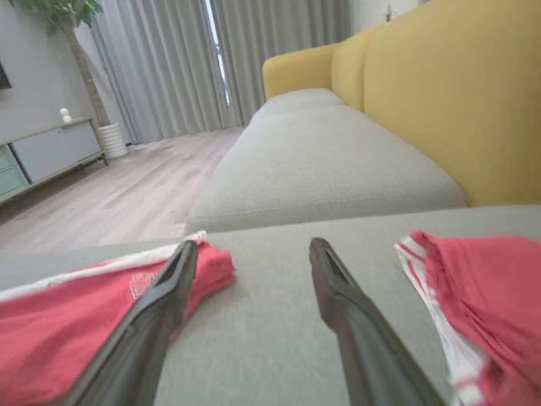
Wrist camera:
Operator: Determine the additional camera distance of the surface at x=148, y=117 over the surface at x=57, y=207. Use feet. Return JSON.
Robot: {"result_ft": 6.0}
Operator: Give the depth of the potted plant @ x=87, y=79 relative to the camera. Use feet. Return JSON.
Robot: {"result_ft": 9.4}
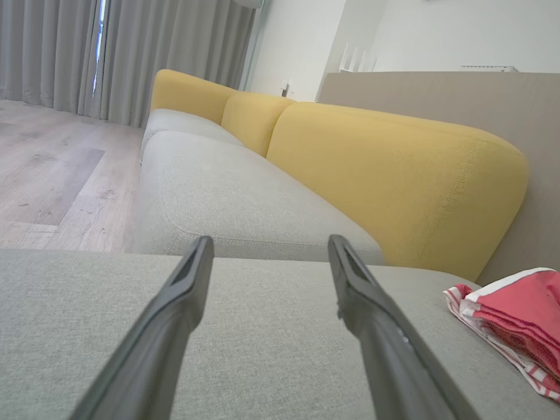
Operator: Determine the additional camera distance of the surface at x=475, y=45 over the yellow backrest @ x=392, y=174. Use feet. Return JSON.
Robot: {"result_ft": 1.5}
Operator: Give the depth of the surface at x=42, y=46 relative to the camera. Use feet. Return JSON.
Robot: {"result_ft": 8.7}
